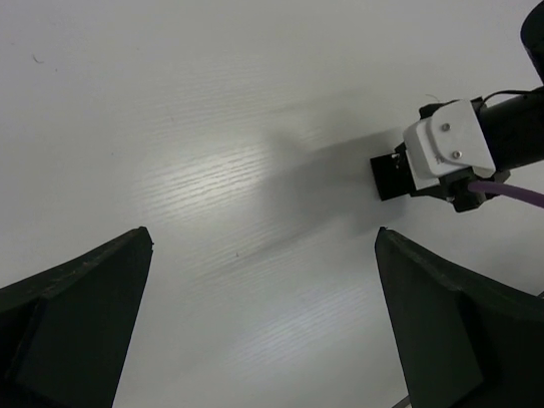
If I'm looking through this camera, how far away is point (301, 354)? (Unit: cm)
It's 37.0 cm away.
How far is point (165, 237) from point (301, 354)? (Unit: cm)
roughly 16.7 cm
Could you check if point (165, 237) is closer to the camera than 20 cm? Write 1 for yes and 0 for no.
0
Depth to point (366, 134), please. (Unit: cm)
Roughly 42.6 cm.
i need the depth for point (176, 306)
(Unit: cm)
It's 32.5 cm away.
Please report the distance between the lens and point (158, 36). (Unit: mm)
Estimated at 337 mm.
